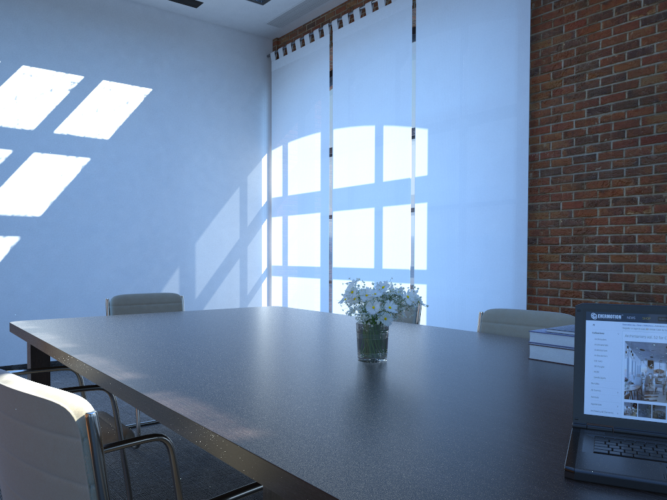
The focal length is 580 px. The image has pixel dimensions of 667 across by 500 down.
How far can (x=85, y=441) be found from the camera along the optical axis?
1094mm

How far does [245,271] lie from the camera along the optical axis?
24.1 feet

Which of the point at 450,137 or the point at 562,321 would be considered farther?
the point at 450,137

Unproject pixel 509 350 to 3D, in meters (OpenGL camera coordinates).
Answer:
(0.71, -0.32, -2.35)

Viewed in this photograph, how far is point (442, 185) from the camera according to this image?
5167 millimetres

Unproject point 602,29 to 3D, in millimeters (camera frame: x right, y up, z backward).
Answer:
(1904, 1721, -4080)

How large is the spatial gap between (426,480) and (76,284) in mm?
5875

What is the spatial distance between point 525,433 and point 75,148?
597 cm

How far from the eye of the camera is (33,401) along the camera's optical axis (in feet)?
3.78

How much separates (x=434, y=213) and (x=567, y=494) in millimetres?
4450

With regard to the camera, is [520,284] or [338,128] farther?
[338,128]

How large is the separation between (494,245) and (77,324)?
3.19 m

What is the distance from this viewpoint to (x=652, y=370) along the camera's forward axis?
1186 mm

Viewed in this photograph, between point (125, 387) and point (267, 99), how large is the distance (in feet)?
20.8

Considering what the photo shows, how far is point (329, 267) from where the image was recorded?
7406 millimetres

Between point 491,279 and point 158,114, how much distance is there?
4.21 m

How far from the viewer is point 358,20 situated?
604 centimetres

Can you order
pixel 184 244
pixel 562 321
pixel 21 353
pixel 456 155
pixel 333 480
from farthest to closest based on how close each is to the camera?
pixel 184 244 → pixel 21 353 → pixel 456 155 → pixel 562 321 → pixel 333 480

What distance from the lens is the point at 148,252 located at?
6564mm

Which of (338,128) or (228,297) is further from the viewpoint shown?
(228,297)

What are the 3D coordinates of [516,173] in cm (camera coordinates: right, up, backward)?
(145, 79, -457)

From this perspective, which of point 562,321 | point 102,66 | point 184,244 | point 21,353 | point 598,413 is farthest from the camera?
point 184,244

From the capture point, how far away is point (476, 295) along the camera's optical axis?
16.0 feet
